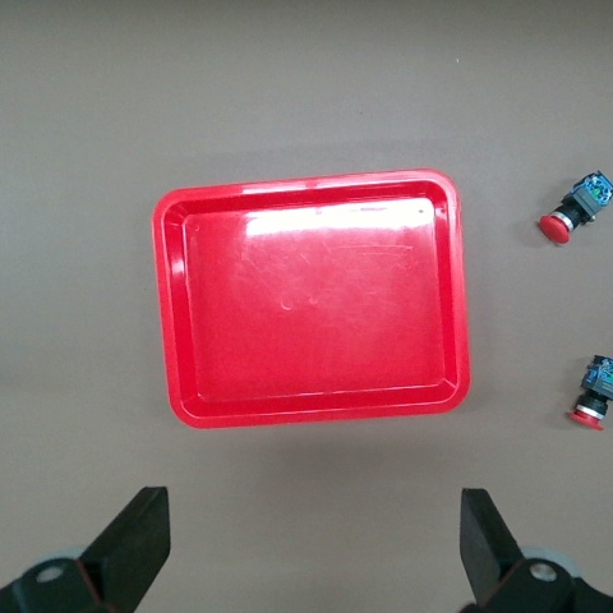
<question>Edge to edge, how wide is the red tray at 313,293? Use cm.</question>
<answer>33.0 centimetres</answer>
<question>What's the range from the camera to the red tray at 313,293? Use cm.</question>
<answer>56.1 centimetres</answer>
